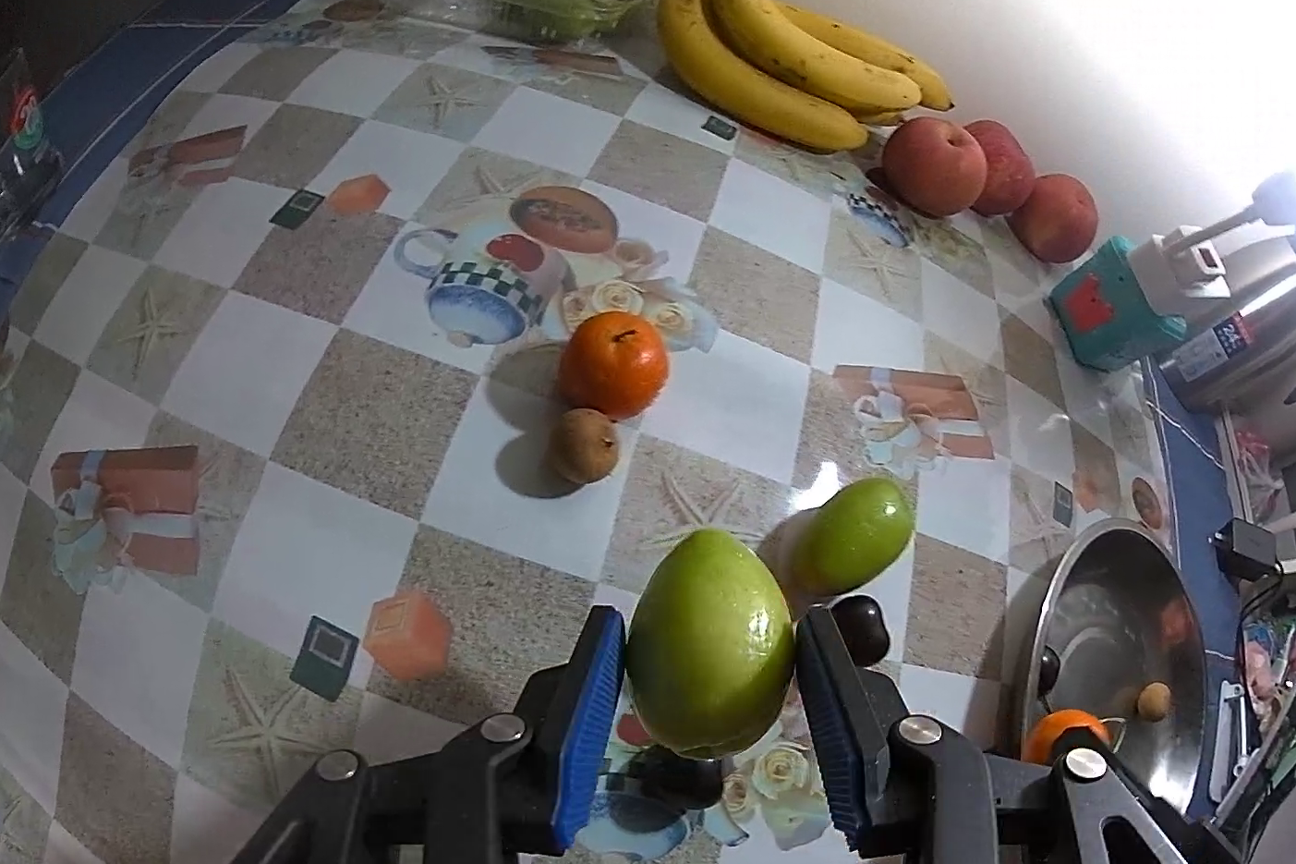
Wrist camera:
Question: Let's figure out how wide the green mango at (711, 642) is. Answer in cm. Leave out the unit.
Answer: 3.5

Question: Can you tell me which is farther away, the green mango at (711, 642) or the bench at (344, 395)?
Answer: bench

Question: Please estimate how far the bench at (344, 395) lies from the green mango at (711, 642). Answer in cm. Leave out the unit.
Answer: 16.9

